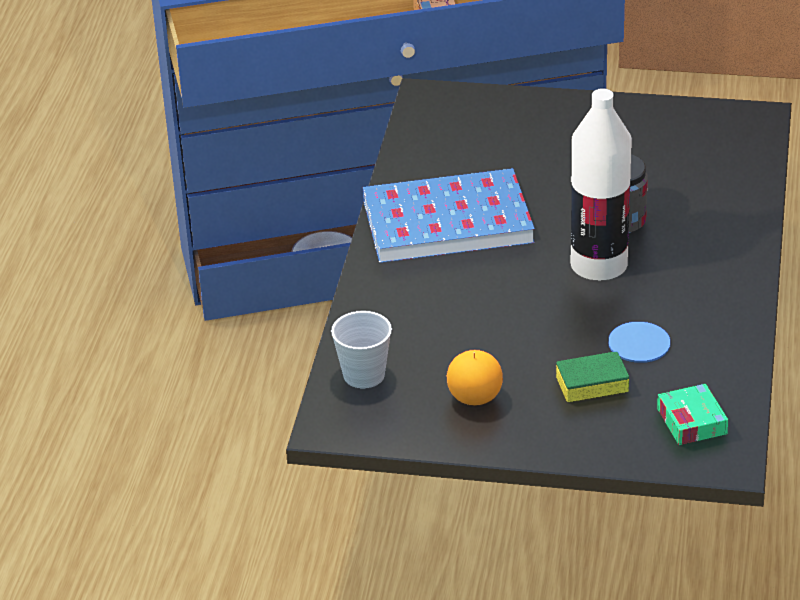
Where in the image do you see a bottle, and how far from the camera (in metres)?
(600, 192), 3.422 metres

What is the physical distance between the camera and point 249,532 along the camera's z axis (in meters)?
4.361

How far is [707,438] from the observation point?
323.1 cm

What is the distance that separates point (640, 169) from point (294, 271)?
1401mm

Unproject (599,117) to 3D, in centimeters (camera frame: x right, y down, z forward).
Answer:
(29.3, -26.8, 337.1)

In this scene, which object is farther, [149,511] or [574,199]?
[149,511]

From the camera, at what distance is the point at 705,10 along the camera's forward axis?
17.859ft

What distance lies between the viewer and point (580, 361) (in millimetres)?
3327

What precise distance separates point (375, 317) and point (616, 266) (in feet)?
1.356

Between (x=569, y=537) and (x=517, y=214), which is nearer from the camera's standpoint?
(x=517, y=214)

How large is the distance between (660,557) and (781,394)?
535 millimetres

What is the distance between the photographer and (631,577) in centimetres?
423.2

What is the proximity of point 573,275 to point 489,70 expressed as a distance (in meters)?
1.241

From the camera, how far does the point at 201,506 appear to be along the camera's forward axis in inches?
174.11

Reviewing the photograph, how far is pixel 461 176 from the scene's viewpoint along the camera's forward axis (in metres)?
3.707

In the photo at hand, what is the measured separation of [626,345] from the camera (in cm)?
339.3

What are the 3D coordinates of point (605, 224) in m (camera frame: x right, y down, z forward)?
(0.310, -0.114, 3.459)

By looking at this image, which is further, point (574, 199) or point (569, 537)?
point (569, 537)

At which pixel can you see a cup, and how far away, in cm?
(362,347), 328.3 cm
